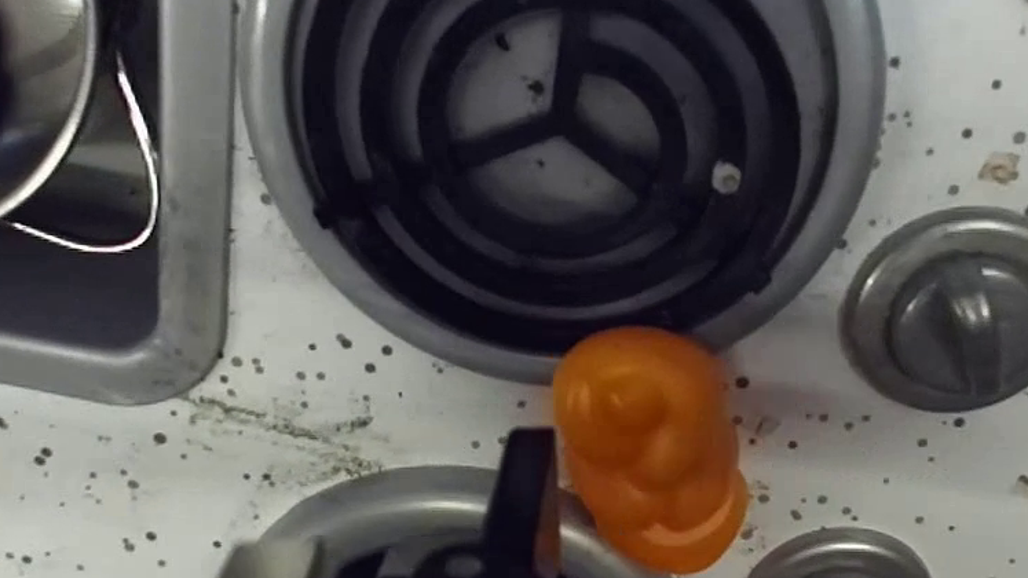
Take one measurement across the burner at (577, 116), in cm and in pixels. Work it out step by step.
Real size ≈ 13.5 cm
Edges: (249, 116), (878, 116)
Size in the image = 878 − 249 = 629 px
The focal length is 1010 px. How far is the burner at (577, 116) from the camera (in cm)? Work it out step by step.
Distance from the camera = focal length × real size ÷ size in the image = 1010 × 13.5 ÷ 629 = 21.7 cm
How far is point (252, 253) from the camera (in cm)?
24.2
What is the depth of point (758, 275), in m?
0.226
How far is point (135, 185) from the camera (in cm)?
23.5
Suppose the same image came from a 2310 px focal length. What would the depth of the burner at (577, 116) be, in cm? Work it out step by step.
Distance from the camera = focal length × real size ÷ size in the image = 2310 × 13.5 ÷ 629 = 49.6 cm
